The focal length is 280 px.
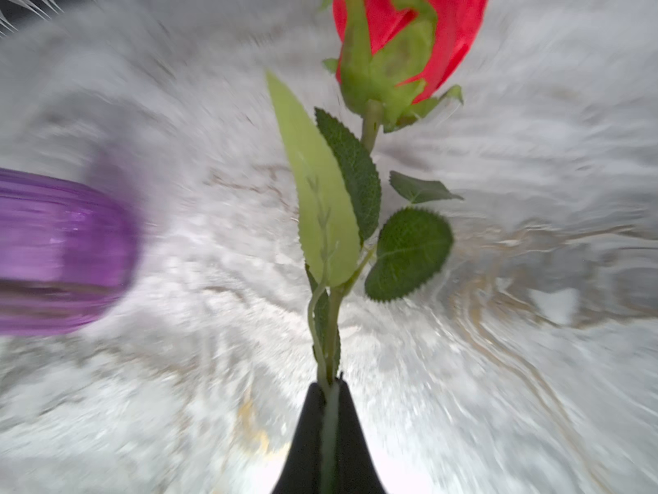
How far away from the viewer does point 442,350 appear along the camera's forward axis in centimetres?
16.1

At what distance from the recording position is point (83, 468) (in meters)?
0.21

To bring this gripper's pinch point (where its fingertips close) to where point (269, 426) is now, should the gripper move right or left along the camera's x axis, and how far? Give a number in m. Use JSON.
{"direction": "left", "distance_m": 0.037}

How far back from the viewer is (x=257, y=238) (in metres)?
0.20

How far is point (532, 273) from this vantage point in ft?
0.51

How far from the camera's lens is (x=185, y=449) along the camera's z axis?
19.3 centimetres

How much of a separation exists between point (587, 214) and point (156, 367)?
0.961 ft

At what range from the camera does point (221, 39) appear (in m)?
0.23

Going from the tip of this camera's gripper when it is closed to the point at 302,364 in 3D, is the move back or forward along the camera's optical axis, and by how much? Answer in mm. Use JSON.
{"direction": "forward", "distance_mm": 85}

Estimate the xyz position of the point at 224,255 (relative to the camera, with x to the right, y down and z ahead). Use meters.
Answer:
(-0.078, 0.006, 0.204)

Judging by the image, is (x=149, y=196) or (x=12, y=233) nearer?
(x=12, y=233)

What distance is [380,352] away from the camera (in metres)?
0.17

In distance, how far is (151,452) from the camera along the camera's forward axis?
0.20 metres

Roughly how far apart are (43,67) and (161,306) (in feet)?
0.96

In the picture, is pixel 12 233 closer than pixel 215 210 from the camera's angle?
Yes

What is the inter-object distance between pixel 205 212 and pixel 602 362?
25.7 cm

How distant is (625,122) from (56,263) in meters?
0.34

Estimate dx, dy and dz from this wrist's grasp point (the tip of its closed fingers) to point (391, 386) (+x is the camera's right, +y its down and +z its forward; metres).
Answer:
(0.038, 0.029, 0.070)

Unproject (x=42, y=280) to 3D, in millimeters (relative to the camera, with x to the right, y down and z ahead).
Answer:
(-171, 19, 164)

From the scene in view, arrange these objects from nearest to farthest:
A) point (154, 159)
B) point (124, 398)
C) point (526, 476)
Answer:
point (526, 476) < point (124, 398) < point (154, 159)

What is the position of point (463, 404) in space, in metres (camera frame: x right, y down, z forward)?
(0.074, 0.081, 0.156)

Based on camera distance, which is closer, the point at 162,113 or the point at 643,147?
the point at 643,147

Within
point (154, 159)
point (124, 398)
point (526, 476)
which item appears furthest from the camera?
point (154, 159)

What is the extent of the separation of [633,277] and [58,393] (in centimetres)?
39.8

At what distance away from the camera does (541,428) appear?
14.6 cm

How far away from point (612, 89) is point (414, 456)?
0.22m

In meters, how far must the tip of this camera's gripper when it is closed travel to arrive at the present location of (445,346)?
0.10
